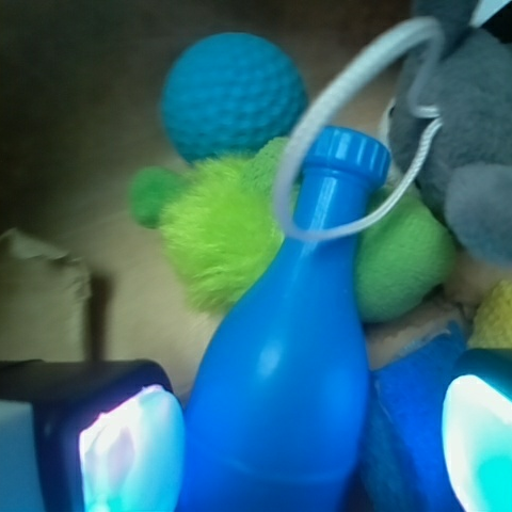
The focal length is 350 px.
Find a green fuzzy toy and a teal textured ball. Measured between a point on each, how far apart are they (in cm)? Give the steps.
Green fuzzy toy: pixel (224, 228), depth ≈ 7.4 cm
Teal textured ball: pixel (232, 96), depth ≈ 8.3 cm
Gap in the image plane ≈ 3.3 cm
Depth gap = 8.3 - 7.4 = 0.9 cm
Total distance = sqrt(gap in the image plane^2 + depth gap^2) = sqrt(3.3^2 + 0.9^2) = 3.4 cm
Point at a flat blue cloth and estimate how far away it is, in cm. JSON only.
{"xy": [411, 410], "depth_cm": 7.0}
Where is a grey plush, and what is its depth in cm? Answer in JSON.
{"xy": [507, 128], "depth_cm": 6.1}
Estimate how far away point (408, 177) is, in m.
0.064
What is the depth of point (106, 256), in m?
0.110
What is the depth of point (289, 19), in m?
0.109
